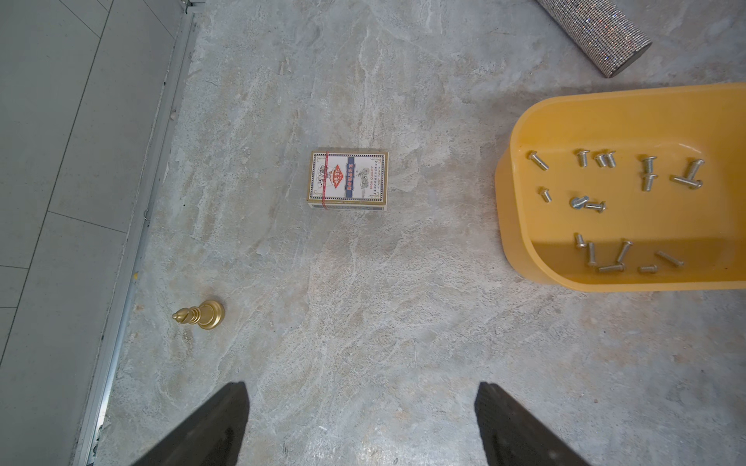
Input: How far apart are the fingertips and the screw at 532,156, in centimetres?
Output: 29.5 cm in a straight line.
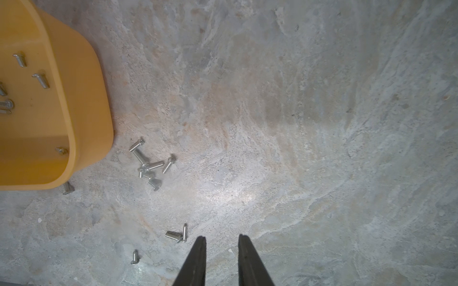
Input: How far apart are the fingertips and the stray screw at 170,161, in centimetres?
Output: 12.9 cm in a straight line.
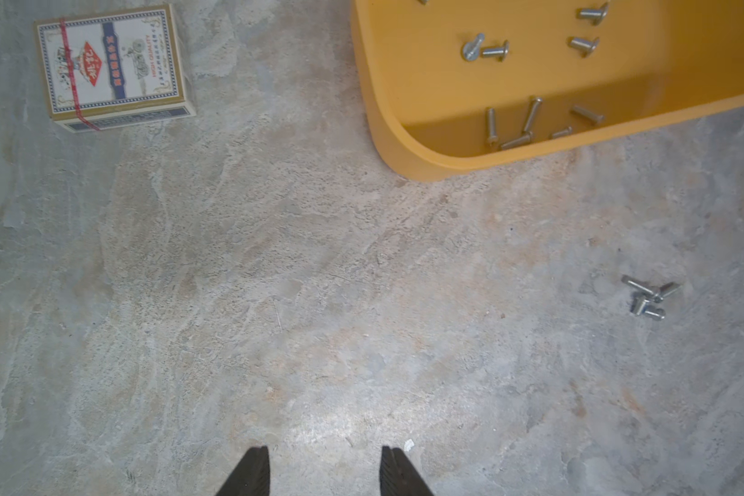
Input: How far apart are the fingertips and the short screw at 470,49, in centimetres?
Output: 25.5 cm in a straight line.
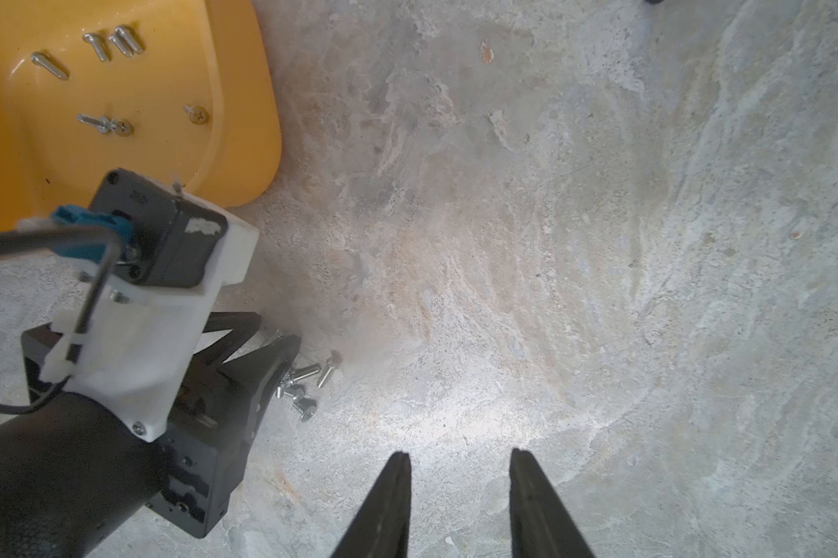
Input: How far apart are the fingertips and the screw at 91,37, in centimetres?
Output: 36.5 cm in a straight line.
